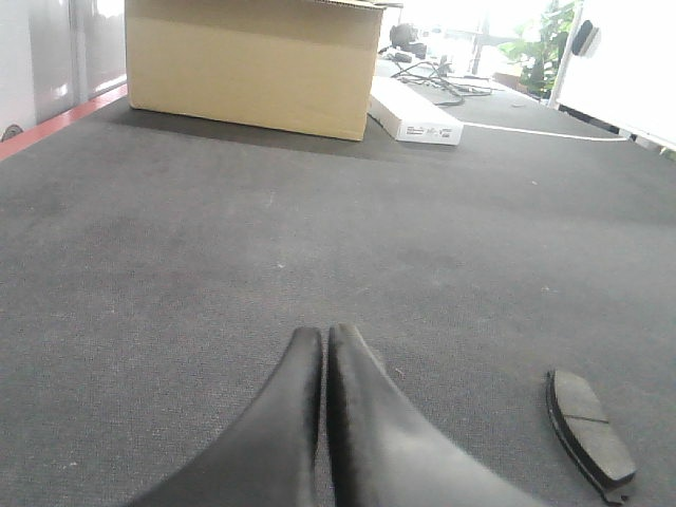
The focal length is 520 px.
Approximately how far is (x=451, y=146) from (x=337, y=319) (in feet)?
2.438

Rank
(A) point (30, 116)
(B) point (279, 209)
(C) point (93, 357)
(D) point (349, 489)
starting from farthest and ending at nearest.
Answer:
(A) point (30, 116), (B) point (279, 209), (C) point (93, 357), (D) point (349, 489)

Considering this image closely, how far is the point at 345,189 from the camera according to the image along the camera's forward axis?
29.53 inches

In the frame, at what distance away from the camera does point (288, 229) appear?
59.3 cm

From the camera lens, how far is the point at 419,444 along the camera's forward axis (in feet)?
0.249

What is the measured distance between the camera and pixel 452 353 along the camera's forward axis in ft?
1.367

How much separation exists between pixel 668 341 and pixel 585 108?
4.689 ft

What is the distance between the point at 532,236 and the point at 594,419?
0.357m

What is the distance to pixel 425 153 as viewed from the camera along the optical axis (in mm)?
1003

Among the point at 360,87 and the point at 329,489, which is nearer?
the point at 329,489

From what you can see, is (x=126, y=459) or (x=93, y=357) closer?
(x=126, y=459)

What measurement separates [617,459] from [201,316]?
30.4 cm

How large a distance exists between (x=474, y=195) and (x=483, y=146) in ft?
1.223

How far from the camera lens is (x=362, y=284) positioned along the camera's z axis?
1.640 feet

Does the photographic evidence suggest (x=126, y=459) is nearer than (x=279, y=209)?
Yes

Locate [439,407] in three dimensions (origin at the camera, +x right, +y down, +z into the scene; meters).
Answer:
(0.079, 0.121, 0.359)

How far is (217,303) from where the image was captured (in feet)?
1.431

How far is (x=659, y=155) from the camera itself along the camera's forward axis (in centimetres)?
127.2

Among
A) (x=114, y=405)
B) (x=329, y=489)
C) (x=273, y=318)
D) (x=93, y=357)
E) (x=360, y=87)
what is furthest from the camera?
(x=360, y=87)

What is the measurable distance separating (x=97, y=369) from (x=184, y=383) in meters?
0.059

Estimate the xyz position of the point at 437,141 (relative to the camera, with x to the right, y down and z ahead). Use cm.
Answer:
(23.5, -18.6, 108.1)

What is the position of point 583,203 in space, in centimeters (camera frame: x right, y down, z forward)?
(41.6, -4.4, 84.0)

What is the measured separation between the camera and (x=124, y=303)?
0.421m
